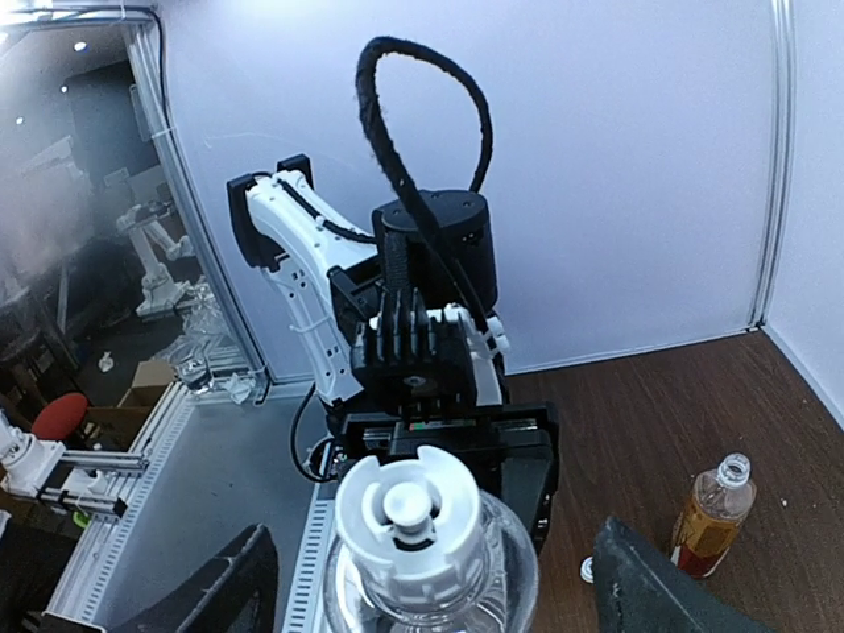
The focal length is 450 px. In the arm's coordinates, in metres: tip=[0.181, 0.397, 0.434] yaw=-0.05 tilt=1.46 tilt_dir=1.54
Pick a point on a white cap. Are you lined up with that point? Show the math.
White cap: pixel (409, 513)
Spot straight below the gripper: (435, 553)
Gap right in the image ≈ -0.003 m
Gap up in the image ≈ 0.000 m
Image right, in the arm's axes = (cos(yaw), sin(yaw)) = (cos(-0.05), sin(-0.05)) = (0.999, -0.050)
Image up, in the arm's axes = (-sin(yaw), cos(yaw)) = (0.050, 0.999)
Move = gap right × image right + gap up × image up = -0.003 × (0.999, -0.050) + 0.000 × (0.050, 0.999) = (-0.003, 0.000) m
New position = tip + move = (0.181, 0.397) + (-0.003, 0.000) = (0.178, 0.397) m
Length of the move = √((-0.003)² + 0.000²) = 0.003 m
Lined up (within 0.02 m)? 0.003 < 0.02, so yes
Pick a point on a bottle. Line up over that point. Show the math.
Bottle: pixel (707, 526)
Spot straight below the gripper: (435, 553)
Gap right in the image ≈ 0.214 m
Gap up in the image ≈ 0.138 m
Image right, in the arm's axes = (cos(yaw), sin(yaw)) = (cos(-0.05), sin(-0.05)) = (0.999, -0.050)
Image up, in the arm's axes = (-sin(yaw), cos(yaw)) = (0.050, 0.999)
Move = gap right × image right + gap up × image up = 0.214 × (0.999, -0.050) + 0.138 × (0.050, 0.999) = (0.221, 0.127) m
New position = tip + move = (0.181, 0.397) + (0.221, 0.127) = (0.402, 0.524) m
Length of the move = √(0.221² + 0.127²) = 0.255 m
Lined up before the move (within 0.02 m)? 0.255 ≥ 0.02, so no
